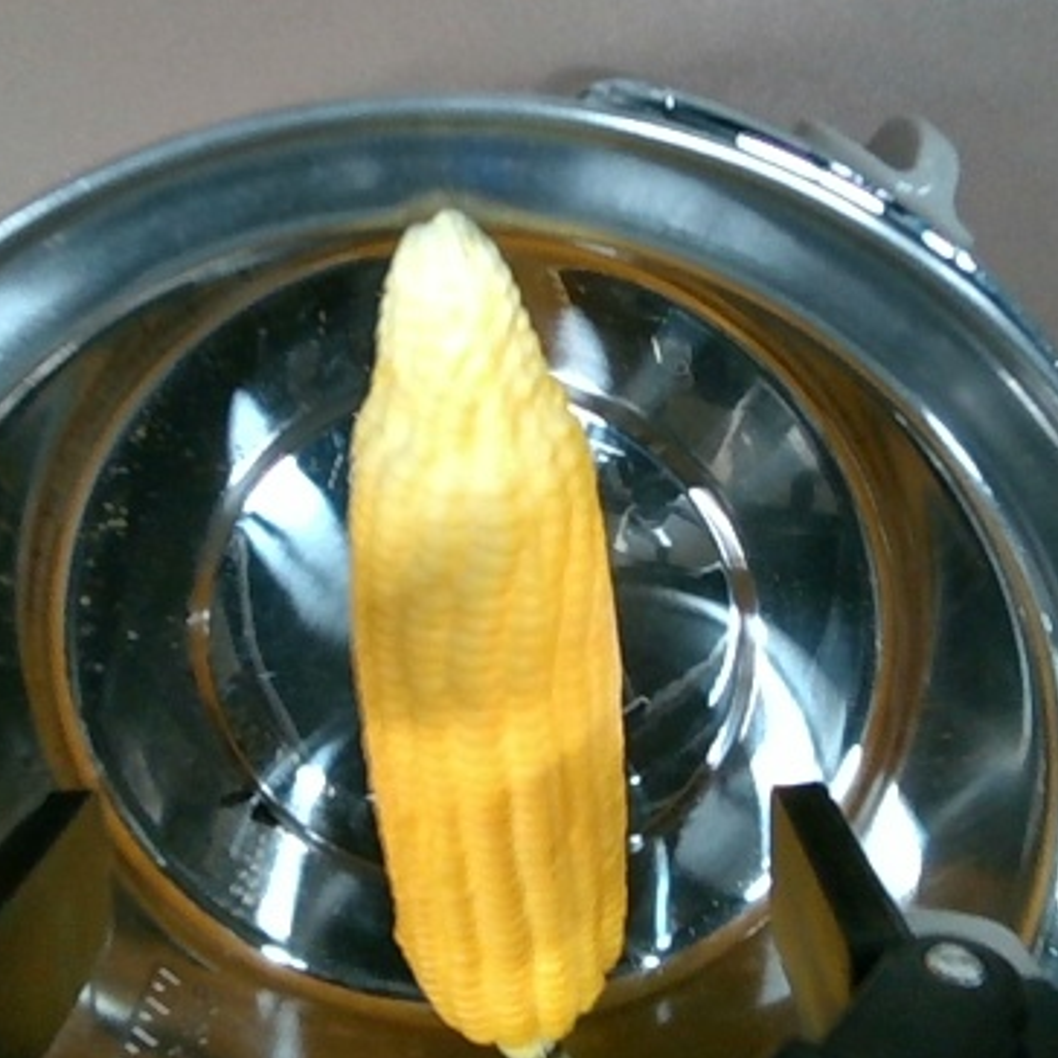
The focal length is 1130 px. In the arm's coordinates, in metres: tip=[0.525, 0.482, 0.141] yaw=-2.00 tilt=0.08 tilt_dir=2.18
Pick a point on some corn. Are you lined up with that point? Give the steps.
Corn: pixel (483, 597)
Going straight down, the gripper lands at: (458, 722)
Error right in the image ≈ 0.005 m
Error up in the image ≈ 0.024 m
Image right, in the arm's axes = (cos(yaw), sin(yaw)) = (cos(-2.00), sin(-2.00)) = (-0.416, -0.909)
Image up, in the arm's axes = (-sin(yaw), cos(yaw)) = (0.909, -0.416)
Move = error right * image right + error up * image up = 0.005 * (-0.416, -0.909) + 0.024 * (0.909, -0.416) = (0.020, -0.015) m
Goal = tip + move = (0.525, 0.482) + (0.020, -0.015) = (0.545, 0.467) m
Distance to move = sqrt(0.020^2 + (-0.015)^2) = 0.025 m
Lined up (within 0.02 m)? 0.025 >= 0.02, so no
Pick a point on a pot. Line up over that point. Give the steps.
Pot: pixel (30, 559)
Going straight down, the gripper lands at: (458, 722)
Error right in the image ≈ -0.090 m
Error up in the image ≈ 0.015 m
Image right, in the arm's axes = (cos(yaw), sin(yaw)) = (cos(-2.00), sin(-2.00)) = (-0.416, -0.909)
Image up, in the arm's axes = (-sin(yaw), cos(yaw)) = (0.909, -0.416)
Move = error right * image right + error up * image up = -0.090 * (-0.416, -0.909) + 0.015 * (0.909, -0.416) = (0.051, 0.076) m
Goal = tip + move = (0.525, 0.482) + (0.051, 0.076) = (0.576, 0.558) m
Distance to move = sqrt(0.051^2 + 0.076^2) = 0.092 m
Already lined up (within 0.02 m)? 0.092 >= 0.02, so no
